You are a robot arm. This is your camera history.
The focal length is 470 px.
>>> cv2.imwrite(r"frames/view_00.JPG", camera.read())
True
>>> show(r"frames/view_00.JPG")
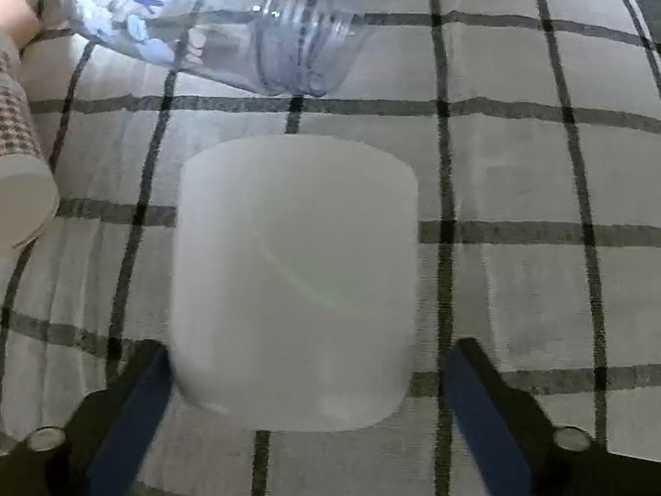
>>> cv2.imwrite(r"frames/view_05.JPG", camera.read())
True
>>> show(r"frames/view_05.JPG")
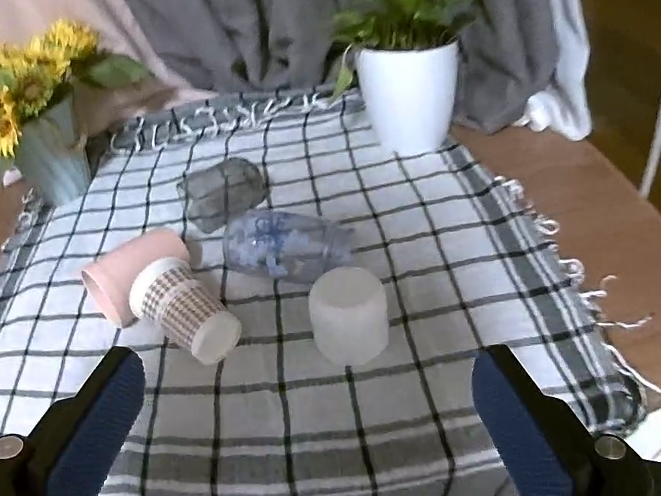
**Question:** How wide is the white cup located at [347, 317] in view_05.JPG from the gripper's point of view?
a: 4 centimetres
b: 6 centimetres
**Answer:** b

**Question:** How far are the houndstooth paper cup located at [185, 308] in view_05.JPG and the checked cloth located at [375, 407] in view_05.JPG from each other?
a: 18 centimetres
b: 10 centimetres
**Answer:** a

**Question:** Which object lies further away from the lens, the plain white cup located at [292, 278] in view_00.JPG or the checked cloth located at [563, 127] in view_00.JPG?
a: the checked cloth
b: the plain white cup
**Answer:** a

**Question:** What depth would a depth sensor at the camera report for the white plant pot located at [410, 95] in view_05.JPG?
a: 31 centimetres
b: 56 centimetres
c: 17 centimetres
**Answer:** b

